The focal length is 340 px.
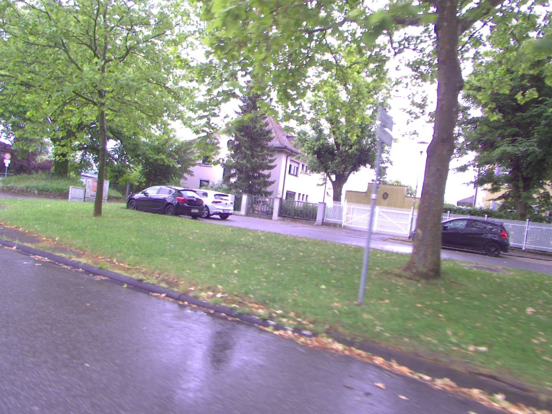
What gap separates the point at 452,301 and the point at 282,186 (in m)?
27.7

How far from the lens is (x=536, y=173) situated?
58.7ft

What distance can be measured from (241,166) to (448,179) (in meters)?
22.0

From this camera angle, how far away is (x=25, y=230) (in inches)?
380

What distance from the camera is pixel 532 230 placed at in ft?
57.8

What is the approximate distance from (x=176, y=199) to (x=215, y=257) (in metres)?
8.85

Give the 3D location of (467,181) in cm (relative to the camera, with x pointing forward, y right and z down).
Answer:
(2208, 1274, -161)

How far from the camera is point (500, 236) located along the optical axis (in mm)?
13935

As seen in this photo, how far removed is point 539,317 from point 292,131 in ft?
16.3

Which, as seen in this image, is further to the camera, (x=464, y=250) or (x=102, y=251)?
(x=464, y=250)

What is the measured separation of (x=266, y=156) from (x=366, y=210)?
9.52m

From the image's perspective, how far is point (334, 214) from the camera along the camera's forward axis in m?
23.3

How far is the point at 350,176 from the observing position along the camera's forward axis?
81.8 feet

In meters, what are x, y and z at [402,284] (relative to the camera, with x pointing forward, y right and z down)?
(6.37, 2.42, 1.43)

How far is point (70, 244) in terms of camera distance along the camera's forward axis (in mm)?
8096

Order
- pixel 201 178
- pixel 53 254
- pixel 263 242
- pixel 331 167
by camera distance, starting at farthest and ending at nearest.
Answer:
pixel 201 178, pixel 331 167, pixel 263 242, pixel 53 254

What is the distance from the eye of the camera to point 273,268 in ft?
23.6

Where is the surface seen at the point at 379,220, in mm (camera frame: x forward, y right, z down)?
(21507, 6658, 809)

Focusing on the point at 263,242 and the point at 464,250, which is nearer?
the point at 263,242

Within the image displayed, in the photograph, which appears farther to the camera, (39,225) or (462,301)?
(39,225)

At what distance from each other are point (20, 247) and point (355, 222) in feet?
75.5

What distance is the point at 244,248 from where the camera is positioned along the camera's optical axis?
8.95m

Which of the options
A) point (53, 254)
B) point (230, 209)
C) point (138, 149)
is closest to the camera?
point (53, 254)
